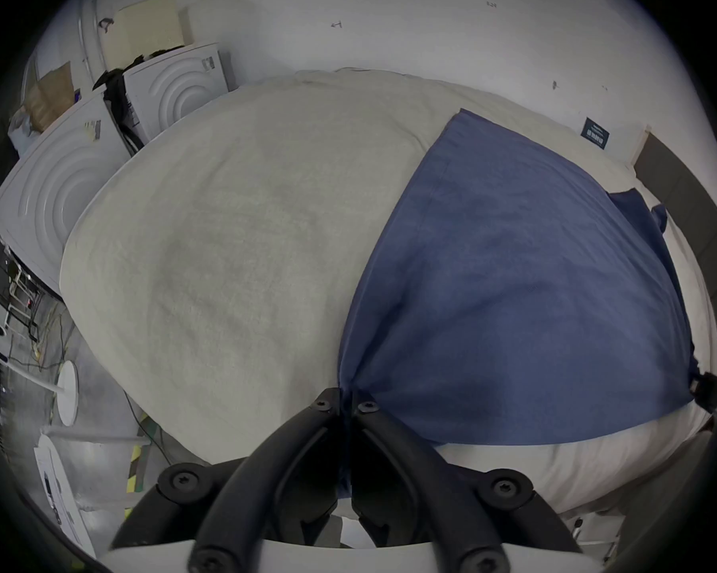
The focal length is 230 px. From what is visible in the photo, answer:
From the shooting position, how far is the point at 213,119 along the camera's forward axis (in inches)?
14.28

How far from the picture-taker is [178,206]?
19.2 cm

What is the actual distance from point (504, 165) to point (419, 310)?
0.739ft

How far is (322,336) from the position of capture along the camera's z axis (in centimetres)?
12.3

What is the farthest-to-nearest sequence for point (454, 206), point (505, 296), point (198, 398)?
1. point (454, 206)
2. point (505, 296)
3. point (198, 398)

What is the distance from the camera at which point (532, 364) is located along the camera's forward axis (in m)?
0.123

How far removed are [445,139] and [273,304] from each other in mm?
273

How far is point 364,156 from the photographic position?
211 mm

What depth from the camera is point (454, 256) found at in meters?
0.151

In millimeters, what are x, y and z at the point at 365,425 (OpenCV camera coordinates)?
(3, 52, 74)

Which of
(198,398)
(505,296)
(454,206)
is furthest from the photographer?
(454,206)

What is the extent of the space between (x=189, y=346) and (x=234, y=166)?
0.697 ft

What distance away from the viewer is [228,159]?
0.232m

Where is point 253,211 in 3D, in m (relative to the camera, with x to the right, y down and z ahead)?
(-0.089, -0.065, 0.174)

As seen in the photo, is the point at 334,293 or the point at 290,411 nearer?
the point at 290,411

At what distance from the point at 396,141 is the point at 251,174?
16.8cm

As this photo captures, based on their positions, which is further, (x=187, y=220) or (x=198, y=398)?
(x=187, y=220)

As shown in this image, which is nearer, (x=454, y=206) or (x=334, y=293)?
(x=334, y=293)

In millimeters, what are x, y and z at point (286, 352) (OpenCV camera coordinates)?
(-40, 37, 118)

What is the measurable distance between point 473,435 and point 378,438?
8.7 centimetres

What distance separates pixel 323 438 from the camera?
6.9cm

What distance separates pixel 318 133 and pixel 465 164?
0.184 metres

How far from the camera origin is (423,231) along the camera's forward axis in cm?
16.0
